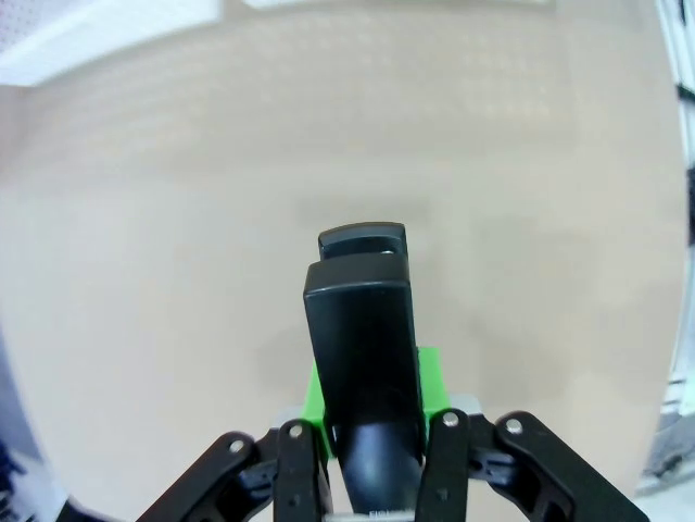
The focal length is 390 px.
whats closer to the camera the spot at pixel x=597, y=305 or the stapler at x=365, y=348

The stapler at x=365, y=348 is closer to the camera.

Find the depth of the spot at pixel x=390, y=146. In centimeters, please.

It's 22 cm away.

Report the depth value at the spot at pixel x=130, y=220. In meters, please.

Close to 0.24 m.

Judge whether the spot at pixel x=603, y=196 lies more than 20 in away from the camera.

no

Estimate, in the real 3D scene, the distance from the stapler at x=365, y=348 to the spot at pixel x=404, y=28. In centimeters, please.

Roughly 20 cm.

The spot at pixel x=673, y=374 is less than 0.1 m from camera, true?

no

